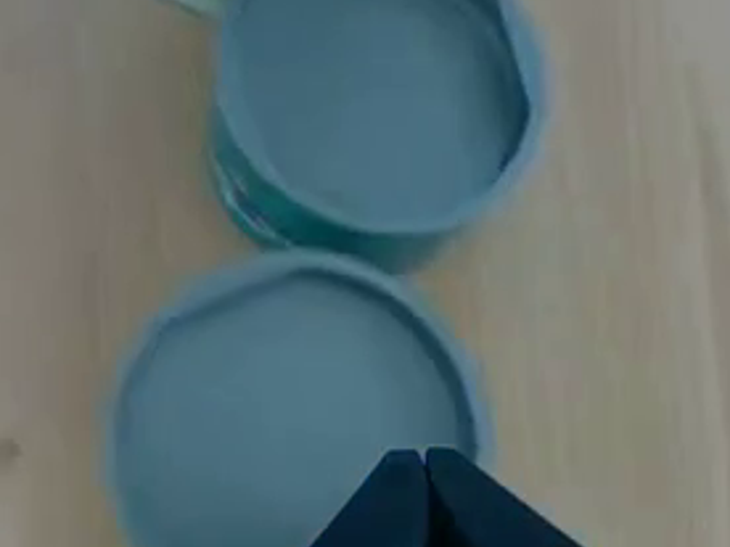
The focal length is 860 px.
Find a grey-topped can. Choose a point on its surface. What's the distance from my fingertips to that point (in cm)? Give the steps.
Where the fingertips would meet: pixel (415, 486), depth ≈ 11.0 cm
Grey-topped can: pixel (376, 107), depth ≈ 16.6 cm
Ahead = object depth - fingertip depth = 16.6 - 11.0 = 5.6 cm
Right of the fingertips ≈ -0.2 cm
Down from the fingertips ≈ -6.4 cm
Straight-line distance = √(ahead² + right² + down²) = √(5.6² + (-0.2)² + (-6.4)²) = 8.5 cm
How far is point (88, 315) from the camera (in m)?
0.316
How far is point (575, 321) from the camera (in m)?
0.191
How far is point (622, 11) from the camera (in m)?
0.213
